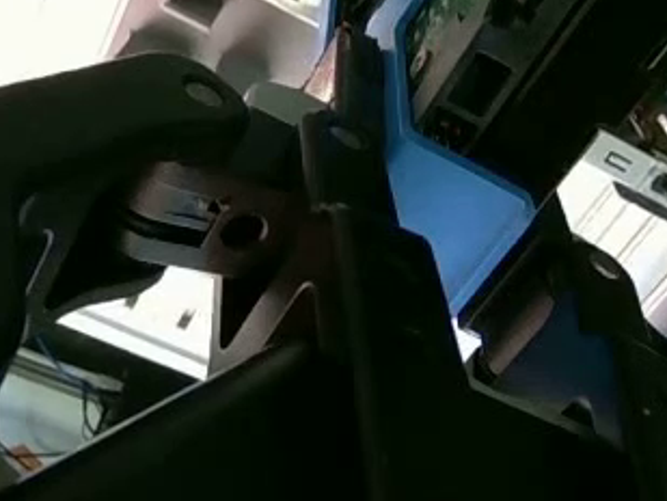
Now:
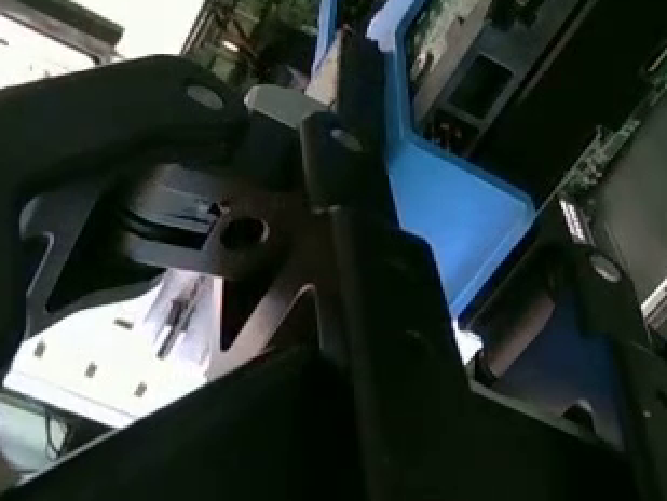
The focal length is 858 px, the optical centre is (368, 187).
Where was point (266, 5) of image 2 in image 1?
out of view
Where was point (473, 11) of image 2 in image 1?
moved
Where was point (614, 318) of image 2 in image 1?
on the gripper
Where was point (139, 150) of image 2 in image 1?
on the gripper
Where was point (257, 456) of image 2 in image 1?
on the gripper
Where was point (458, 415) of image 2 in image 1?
on the gripper
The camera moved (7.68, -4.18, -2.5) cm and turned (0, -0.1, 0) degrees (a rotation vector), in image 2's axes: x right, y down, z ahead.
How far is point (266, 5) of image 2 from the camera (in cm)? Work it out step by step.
In image 1: out of view, so can't triangulate
Depth by eye ~ 47.3 cm
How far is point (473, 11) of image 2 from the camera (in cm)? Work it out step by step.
In image 1: it moved, so can't triangulate
Depth by eye ~ 13.8 cm
